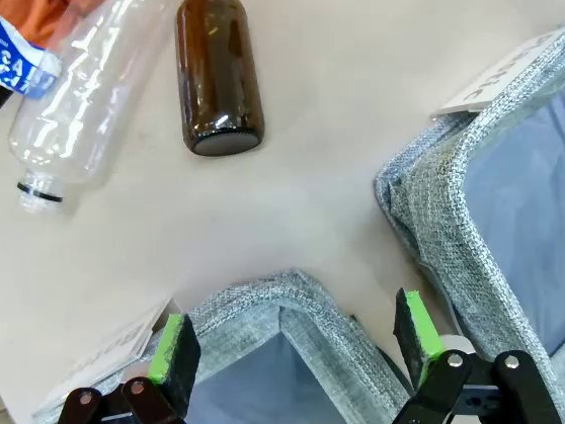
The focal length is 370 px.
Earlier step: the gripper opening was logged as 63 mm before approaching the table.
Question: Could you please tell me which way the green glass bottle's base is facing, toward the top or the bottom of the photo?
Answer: The bottom, but the glass is brown.

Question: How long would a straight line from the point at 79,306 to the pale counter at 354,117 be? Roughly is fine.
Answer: 27 cm.

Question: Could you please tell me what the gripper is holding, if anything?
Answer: The gripper isn't holding anything; its jaws are open.

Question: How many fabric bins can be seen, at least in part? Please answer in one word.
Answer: Two

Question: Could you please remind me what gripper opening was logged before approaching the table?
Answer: 63 mm

